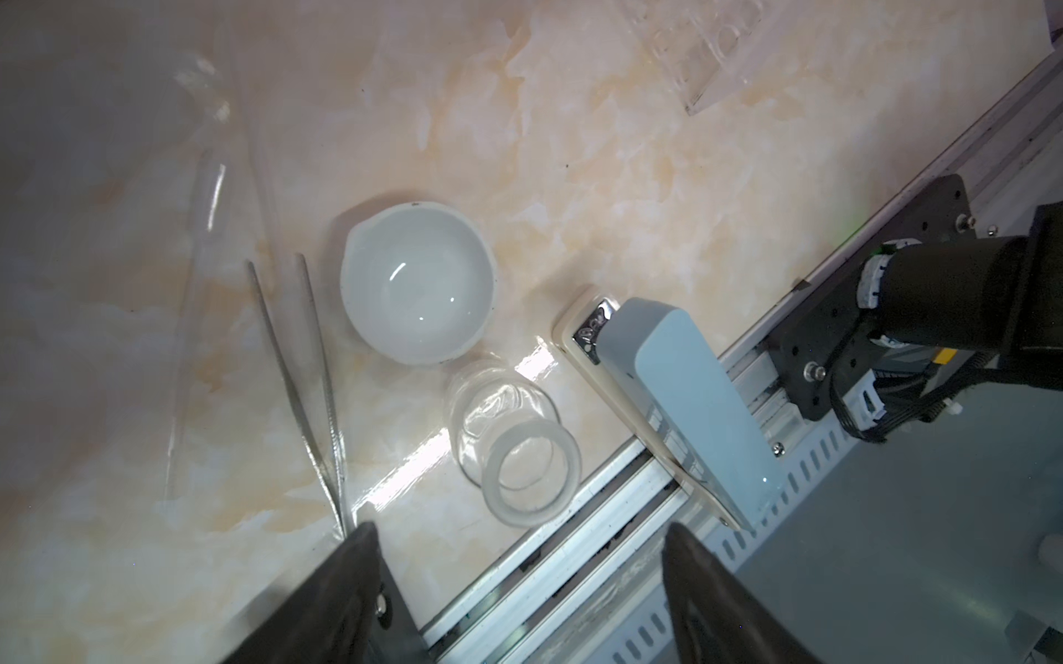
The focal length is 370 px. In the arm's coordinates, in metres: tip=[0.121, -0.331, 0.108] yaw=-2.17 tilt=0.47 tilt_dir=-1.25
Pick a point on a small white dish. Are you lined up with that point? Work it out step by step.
Small white dish: at (418, 273)
Spot straight below the gripper: (456, 419)
Gap right in the image ~ -0.017 m
Gap up in the image ~ 0.068 m
Image right, in the arm's axes = (cos(yaw), sin(yaw)) = (cos(-2.17), sin(-2.17)) = (-0.564, -0.826)
Image up, in the arm's axes = (-sin(yaw), cos(yaw)) = (0.826, -0.564)
Move = gap right * image right + gap up * image up = -0.017 * (-0.564, -0.826) + 0.068 * (0.826, -0.564) = (0.066, -0.024) m
Target = tip + move = (0.121, -0.331) + (0.066, -0.024) = (0.187, -0.355) m
Distance to move = sqrt(0.066**2 + (-0.024)**2) = 0.070 m
Lined up (within 0.02 m)? 0.070 >= 0.02, so no
